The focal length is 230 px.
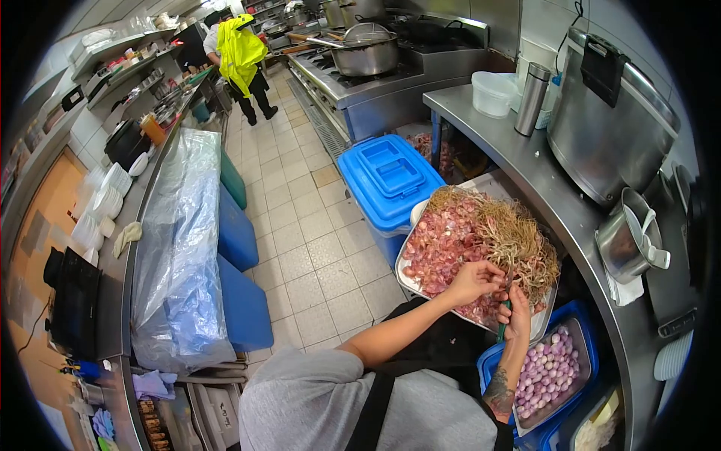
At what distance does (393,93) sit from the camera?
88.2cm

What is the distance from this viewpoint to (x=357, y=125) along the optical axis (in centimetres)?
96.8

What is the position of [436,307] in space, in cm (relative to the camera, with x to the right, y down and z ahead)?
(15.2, 13.1, 38.3)

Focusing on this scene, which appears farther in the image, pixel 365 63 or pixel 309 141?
pixel 309 141

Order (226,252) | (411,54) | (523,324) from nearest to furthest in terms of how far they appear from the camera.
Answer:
(523,324) → (411,54) → (226,252)

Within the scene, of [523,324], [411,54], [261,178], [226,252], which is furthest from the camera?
[261,178]

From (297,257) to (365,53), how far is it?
3.983 ft

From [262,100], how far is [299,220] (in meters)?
1.950

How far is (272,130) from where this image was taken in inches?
93.69

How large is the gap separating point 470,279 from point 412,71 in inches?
38.41

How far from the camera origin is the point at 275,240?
60.49 inches

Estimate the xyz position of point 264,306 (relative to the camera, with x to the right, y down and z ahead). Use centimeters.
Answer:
(-51.5, 42.0, 124.8)

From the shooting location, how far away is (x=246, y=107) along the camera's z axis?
95.34 inches

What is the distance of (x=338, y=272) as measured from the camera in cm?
133.1

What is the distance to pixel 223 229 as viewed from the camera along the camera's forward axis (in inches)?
45.23

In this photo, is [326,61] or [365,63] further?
[326,61]

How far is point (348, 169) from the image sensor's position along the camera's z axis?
93.0 centimetres

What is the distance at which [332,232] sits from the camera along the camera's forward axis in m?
1.494

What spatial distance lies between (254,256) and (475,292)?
136.1 centimetres

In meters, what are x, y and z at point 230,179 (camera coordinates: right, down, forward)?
(-0.875, -0.397, 1.474)

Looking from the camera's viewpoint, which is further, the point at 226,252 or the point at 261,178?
the point at 261,178

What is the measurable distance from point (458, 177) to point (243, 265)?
4.882 feet

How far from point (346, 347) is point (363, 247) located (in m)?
0.997
